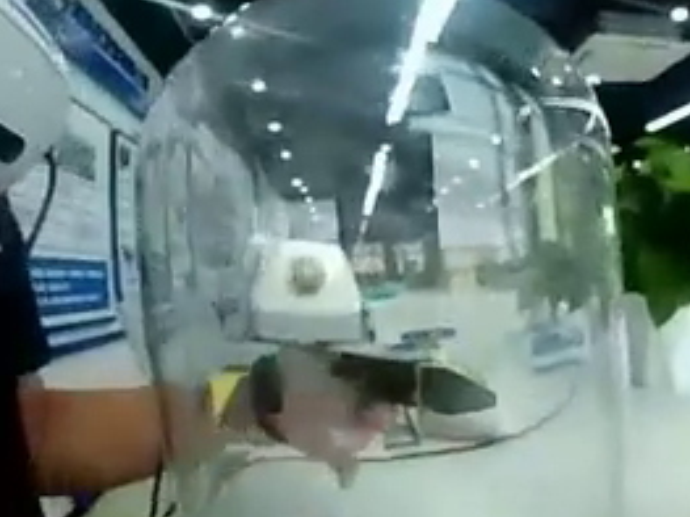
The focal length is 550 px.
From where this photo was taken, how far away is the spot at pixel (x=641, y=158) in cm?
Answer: It's about 59 cm away.
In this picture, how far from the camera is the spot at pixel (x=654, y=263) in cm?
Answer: The camera is 54 cm from the spot at pixel (x=654, y=263).
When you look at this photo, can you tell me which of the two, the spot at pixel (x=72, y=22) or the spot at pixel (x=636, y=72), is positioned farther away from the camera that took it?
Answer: The spot at pixel (x=636, y=72) is more distant.
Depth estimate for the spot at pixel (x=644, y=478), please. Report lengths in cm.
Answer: The spot at pixel (x=644, y=478) sits about 36 cm away.
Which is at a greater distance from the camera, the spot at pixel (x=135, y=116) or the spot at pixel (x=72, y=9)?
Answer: The spot at pixel (x=135, y=116) is deeper.
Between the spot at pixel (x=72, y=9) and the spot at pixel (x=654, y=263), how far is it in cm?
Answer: Straight line: 285 cm.
